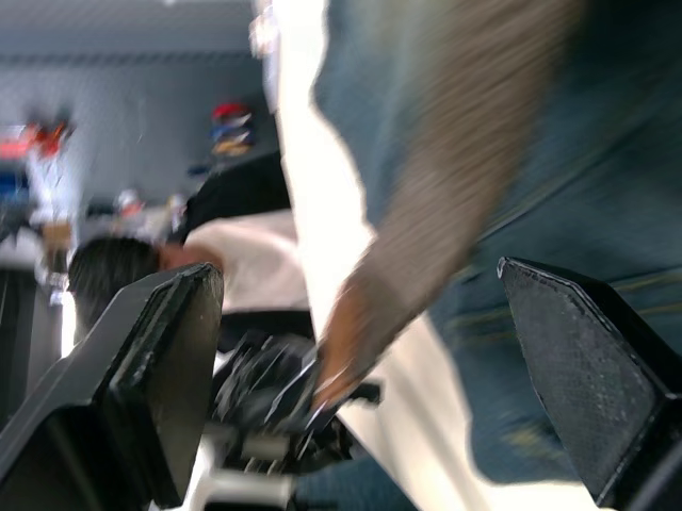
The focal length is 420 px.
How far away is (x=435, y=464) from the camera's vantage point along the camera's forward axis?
0.279 m

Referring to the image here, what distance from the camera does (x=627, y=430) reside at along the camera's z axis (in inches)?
2.37

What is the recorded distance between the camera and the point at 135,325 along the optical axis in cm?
6.6

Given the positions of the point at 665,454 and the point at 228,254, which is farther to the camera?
the point at 228,254

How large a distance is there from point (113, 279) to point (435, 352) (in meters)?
0.761

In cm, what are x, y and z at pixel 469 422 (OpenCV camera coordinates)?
(6.8, 9.0, 21.1)

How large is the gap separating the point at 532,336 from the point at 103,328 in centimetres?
8.3

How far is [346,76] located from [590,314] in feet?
0.882

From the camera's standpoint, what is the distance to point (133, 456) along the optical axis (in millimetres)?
61

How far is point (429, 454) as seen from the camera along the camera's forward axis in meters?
0.287

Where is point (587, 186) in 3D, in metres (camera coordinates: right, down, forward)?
(0.068, -0.017, 0.111)

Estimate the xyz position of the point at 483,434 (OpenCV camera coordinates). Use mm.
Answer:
(71, 91, 199)

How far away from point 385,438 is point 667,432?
382 millimetres

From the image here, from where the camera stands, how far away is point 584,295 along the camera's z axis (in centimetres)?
7.1

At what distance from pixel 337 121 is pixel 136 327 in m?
0.299

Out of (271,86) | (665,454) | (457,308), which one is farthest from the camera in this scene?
(271,86)

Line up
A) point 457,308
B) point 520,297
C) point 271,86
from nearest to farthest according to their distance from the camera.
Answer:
point 520,297
point 457,308
point 271,86

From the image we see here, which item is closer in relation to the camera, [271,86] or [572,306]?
[572,306]

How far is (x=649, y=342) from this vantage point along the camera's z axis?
63 millimetres

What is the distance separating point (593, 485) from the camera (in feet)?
0.226

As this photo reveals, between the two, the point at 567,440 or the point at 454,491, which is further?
the point at 454,491

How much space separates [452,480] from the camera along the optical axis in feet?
0.840

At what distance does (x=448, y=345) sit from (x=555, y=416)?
13.1cm
